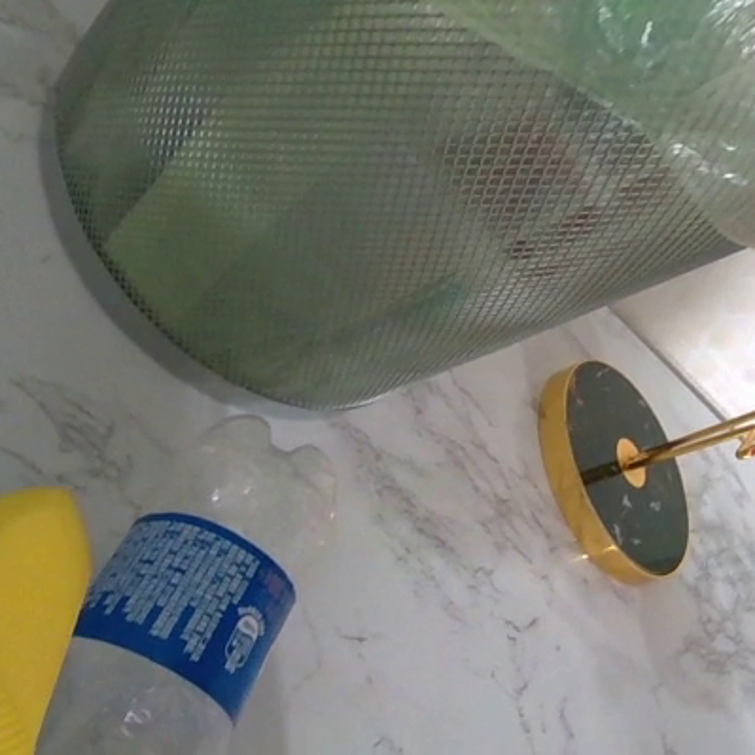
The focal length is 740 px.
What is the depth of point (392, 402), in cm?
38.7
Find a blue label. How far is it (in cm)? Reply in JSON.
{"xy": [184, 596], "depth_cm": 20.3}
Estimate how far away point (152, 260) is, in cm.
26.0
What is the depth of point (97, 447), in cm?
25.9
